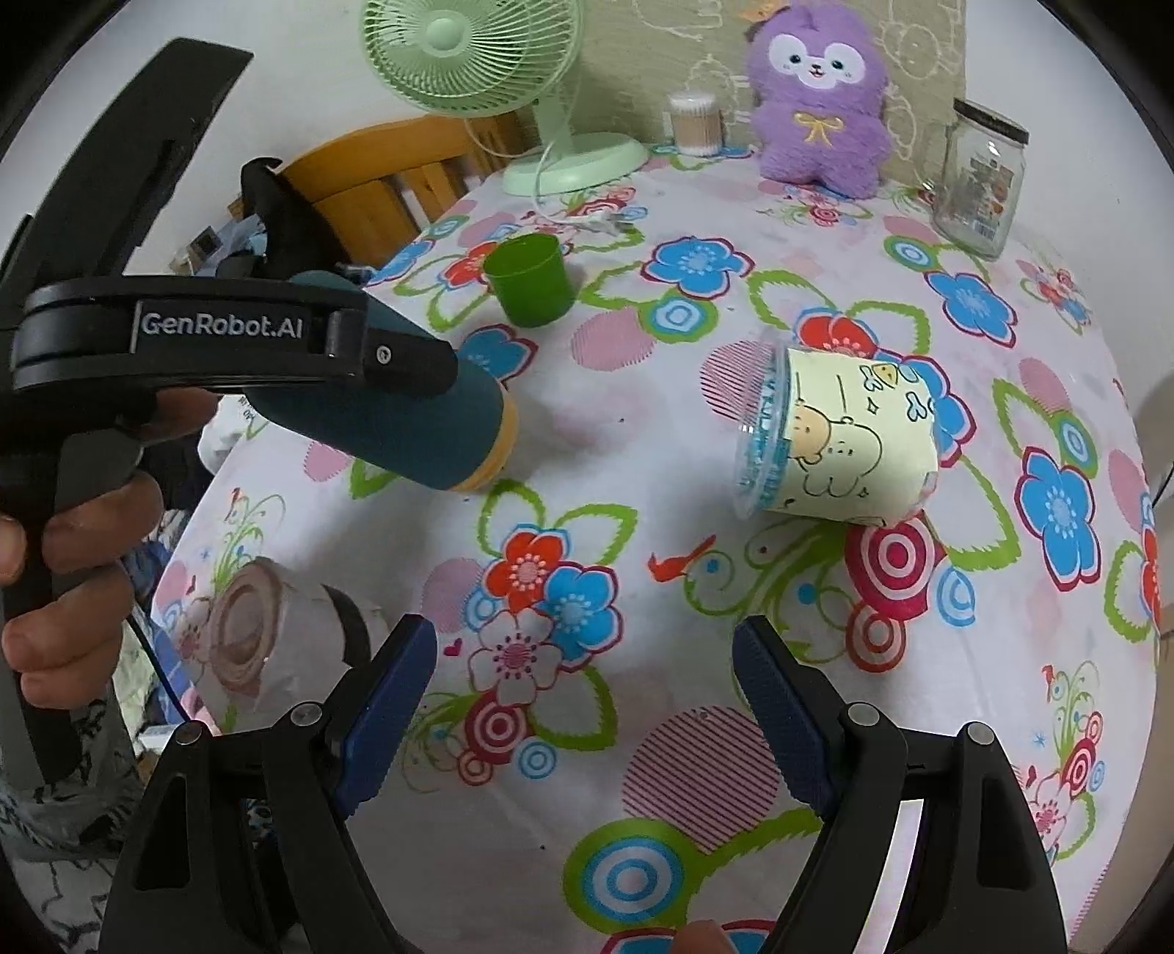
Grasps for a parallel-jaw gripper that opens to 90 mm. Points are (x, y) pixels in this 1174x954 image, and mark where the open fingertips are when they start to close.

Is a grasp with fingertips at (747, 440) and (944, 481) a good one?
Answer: Yes

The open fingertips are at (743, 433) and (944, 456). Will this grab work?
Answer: Yes

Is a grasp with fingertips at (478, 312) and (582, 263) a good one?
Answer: Yes

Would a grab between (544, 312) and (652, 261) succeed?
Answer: No

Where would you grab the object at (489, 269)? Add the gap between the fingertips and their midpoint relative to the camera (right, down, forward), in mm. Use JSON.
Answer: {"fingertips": [[482, 307], [584, 269]], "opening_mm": 74, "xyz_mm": [-34, -144, 278]}

